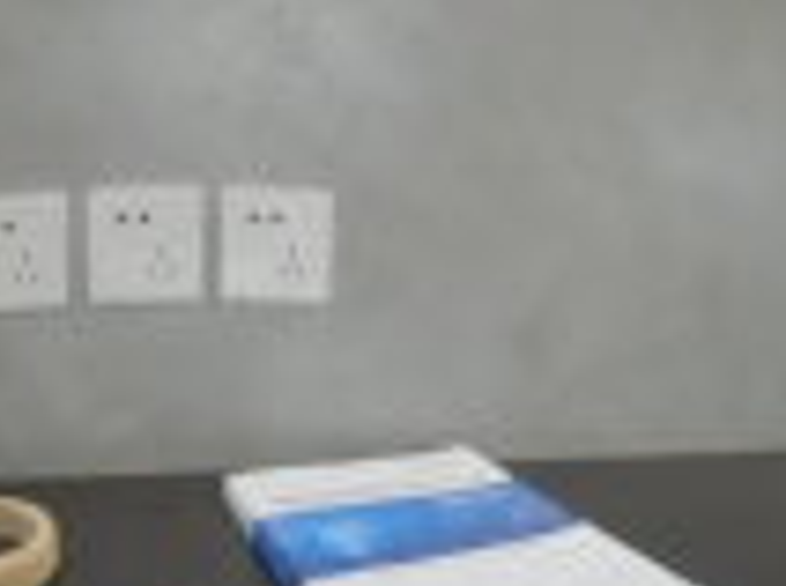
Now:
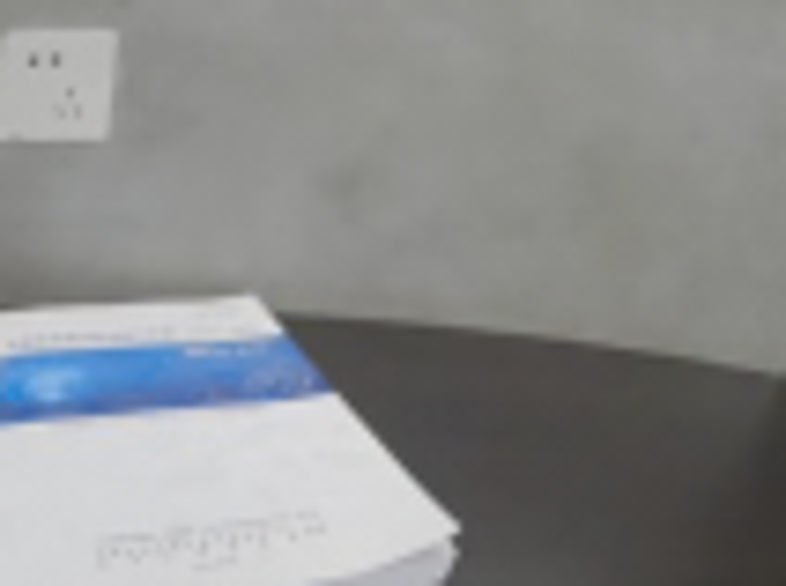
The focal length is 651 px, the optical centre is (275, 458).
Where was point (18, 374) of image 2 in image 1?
[307, 530]
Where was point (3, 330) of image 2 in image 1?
[257, 489]
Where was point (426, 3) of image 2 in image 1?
[580, 161]
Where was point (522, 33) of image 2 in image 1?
[651, 180]
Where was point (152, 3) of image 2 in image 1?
[360, 167]
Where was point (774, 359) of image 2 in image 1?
out of view
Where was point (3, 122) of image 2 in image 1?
[226, 280]
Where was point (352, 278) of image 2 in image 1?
[538, 421]
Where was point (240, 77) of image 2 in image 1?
[442, 240]
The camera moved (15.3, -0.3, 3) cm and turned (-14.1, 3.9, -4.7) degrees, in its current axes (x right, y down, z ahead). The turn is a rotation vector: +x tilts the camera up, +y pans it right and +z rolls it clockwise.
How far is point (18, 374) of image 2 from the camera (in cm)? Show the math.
Same point in image 1: (307, 530)
Lens distortion: too large to triangulate
Depth by eye ≈ 39.0 cm
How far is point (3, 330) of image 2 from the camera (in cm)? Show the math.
Same point in image 1: (257, 489)
Lens distortion: too large to triangulate
Depth by eye ≈ 43.6 cm
